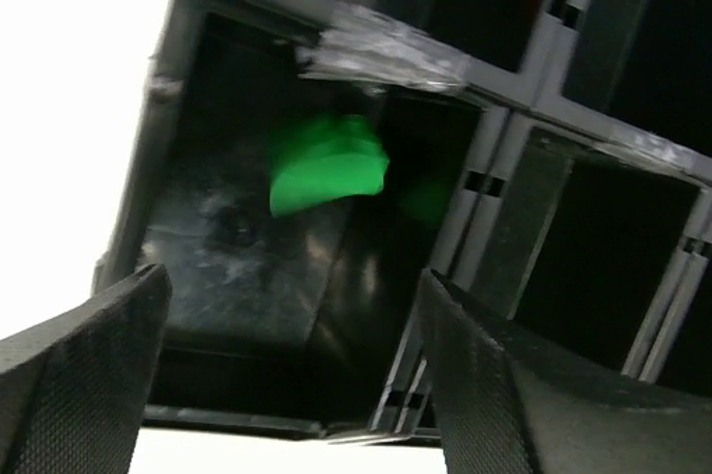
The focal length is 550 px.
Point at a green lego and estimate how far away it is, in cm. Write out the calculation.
Pixel: (329, 162)
Opposite edges: (270, 173), (380, 147)
Size in pixels = √((380 − 270)² + (173 − 147)²) = 113 px
True size ≈ 4.6 cm
Distance from the camera = focal length × true size / size in pixels = 550 × 4.6 / 113 = 22.4 cm
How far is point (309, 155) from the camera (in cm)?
21.8
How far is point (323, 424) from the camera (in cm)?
24.4
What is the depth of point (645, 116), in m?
0.267
